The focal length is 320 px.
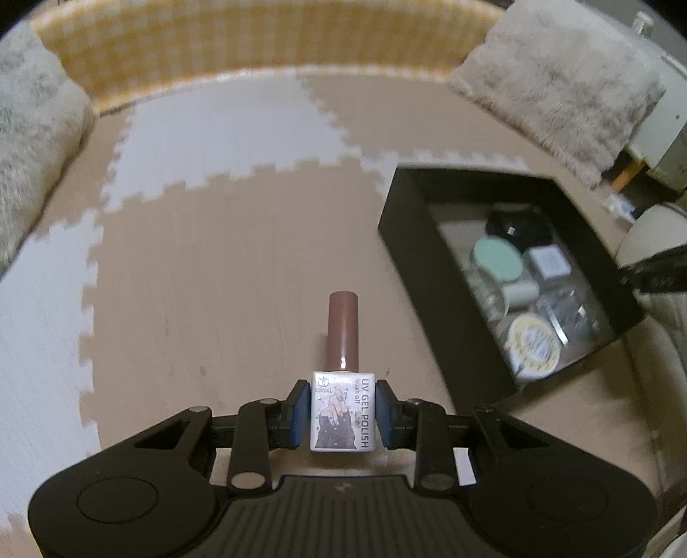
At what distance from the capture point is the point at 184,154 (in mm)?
298

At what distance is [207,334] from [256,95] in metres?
0.389

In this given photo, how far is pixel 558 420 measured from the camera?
20.6 cm

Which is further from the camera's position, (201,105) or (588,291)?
(201,105)

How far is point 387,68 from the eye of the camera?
483 mm

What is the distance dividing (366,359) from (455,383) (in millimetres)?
61

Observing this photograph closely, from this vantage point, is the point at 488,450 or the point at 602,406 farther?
the point at 602,406

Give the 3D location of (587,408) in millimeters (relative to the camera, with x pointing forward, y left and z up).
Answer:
(214, -218, -86)

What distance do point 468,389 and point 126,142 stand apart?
0.470m

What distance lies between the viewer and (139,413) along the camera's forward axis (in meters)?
0.169

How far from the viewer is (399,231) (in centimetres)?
23.2

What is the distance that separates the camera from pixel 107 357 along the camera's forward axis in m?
0.182

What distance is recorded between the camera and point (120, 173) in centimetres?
27.4

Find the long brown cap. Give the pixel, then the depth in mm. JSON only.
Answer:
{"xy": [343, 331], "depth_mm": 157}

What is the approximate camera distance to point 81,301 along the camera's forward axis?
197mm

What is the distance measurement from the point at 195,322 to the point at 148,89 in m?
0.468

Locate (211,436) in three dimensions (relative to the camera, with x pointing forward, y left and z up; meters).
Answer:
(0.091, 0.042, -0.040)

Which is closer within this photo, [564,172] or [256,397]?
[256,397]
